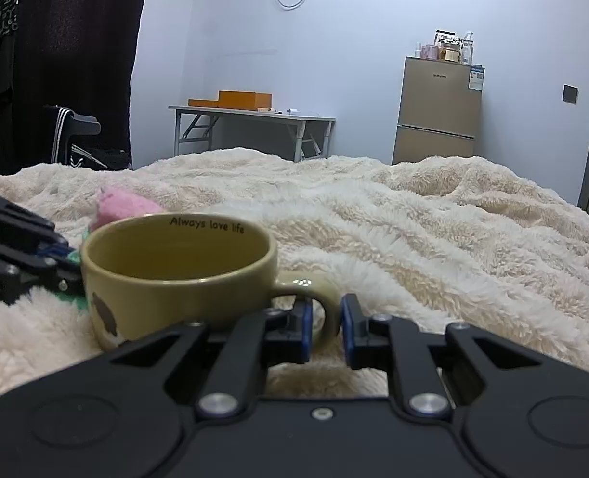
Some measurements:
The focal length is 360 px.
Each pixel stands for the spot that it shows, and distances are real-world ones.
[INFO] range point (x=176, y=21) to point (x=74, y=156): 1.50 meters.
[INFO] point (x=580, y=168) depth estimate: 1.47 meters.
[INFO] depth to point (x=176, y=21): 2.21 meters.
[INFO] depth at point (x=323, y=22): 1.93 meters.
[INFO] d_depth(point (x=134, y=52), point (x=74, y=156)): 0.53 meters.
